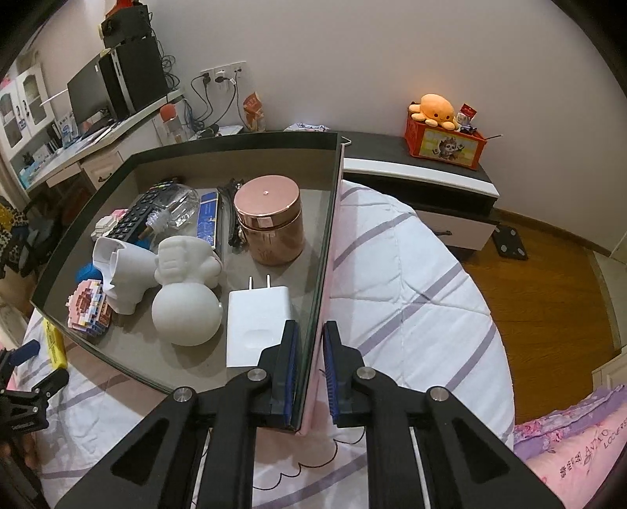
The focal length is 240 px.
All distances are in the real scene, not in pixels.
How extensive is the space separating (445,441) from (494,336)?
14.4 centimetres

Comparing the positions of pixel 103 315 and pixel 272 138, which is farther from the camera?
pixel 272 138

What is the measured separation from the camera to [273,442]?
0.11 m

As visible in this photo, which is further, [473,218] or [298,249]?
[473,218]

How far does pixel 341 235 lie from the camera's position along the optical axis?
0.20 meters

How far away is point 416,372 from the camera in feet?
0.43

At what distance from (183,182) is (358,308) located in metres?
0.26

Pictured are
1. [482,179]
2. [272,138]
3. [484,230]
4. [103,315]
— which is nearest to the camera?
[103,315]

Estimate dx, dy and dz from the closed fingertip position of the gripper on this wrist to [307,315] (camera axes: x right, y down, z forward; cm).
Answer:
(-0.2, -0.5, 3.0)

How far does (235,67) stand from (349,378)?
1.24 meters

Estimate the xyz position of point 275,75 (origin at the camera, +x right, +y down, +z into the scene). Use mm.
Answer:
(-150, -864, 819)

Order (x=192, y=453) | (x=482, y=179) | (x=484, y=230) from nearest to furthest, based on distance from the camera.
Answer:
(x=192, y=453) < (x=482, y=179) < (x=484, y=230)

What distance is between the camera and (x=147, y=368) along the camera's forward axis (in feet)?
0.45

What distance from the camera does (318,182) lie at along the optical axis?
0.772ft

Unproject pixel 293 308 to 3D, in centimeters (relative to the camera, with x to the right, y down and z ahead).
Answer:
(-1.0, 2.7, 16.1)

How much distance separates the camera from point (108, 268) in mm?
149

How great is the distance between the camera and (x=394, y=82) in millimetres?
770

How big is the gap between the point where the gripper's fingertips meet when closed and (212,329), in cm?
6.0

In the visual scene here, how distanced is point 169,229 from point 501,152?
1453 millimetres

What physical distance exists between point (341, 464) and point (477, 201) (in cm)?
103.3

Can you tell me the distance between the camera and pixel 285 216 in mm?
149

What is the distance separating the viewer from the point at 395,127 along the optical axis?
954 millimetres

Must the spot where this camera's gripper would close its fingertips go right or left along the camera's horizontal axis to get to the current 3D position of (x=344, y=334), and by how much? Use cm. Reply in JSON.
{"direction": "right", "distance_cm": 2.2}

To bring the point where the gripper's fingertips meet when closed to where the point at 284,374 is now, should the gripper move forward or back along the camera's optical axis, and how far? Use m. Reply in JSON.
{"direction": "back", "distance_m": 0.049}

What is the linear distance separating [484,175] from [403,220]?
0.97 m

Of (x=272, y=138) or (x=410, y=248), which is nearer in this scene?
(x=410, y=248)

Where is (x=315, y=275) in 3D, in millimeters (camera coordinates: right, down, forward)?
(5, 5, 178)
